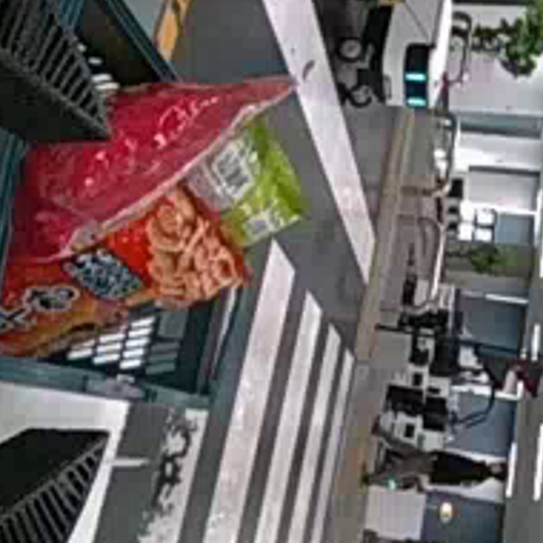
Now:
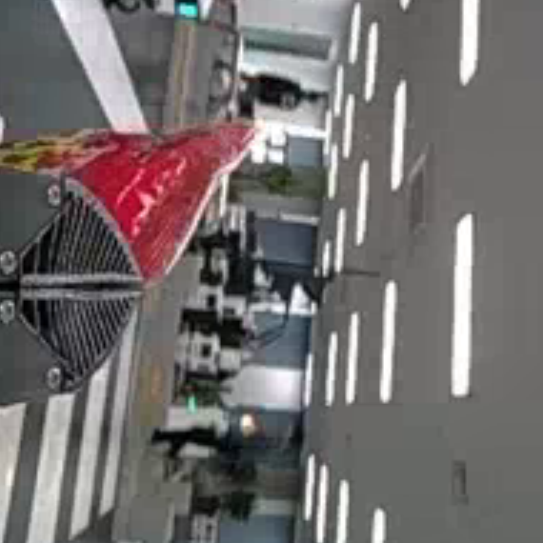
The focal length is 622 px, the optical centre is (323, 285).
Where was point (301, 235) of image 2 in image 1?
[508, 316]
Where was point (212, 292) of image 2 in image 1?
[418, 371]
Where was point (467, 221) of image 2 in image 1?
out of view
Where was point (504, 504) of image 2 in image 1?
out of view
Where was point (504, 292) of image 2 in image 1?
out of view
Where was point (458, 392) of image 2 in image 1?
out of view
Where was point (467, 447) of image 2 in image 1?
out of view
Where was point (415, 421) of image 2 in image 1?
out of view
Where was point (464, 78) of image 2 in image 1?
out of view
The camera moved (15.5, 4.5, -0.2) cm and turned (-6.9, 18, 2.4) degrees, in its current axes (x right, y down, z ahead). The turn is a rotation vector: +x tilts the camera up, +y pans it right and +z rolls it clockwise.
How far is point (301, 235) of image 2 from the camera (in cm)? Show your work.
In image 1: (508, 316)
Lens distortion: small
With the camera's turn undone = (508, 316) rotated by (6.9, -18, -2.4) degrees = (307, 237)
Disparity in x = 307 − 301 = 6 px, too small to triangulate
Depth by eye ≈ 1581.3 cm
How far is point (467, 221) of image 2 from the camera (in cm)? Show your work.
In image 1: out of view, so can't triangulate
Depth by eye ≈ 451.8 cm
